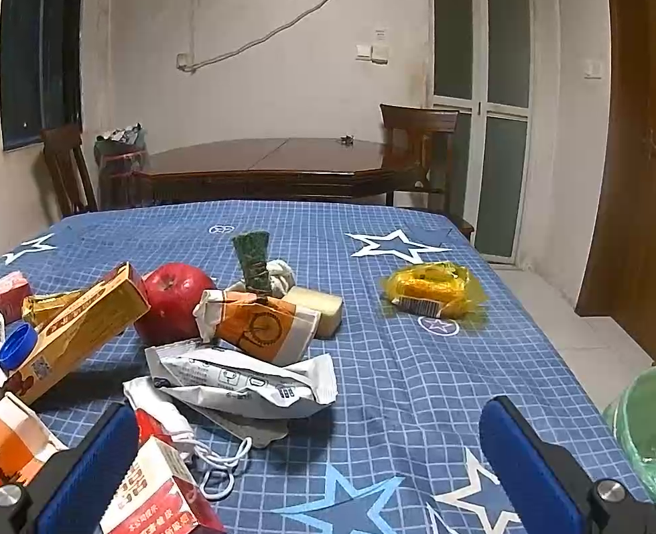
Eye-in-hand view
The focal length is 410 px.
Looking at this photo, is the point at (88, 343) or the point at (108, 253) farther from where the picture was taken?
point at (108, 253)
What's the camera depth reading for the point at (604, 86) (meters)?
1.56
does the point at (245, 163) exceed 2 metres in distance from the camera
no
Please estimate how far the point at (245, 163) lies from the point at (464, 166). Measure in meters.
1.52
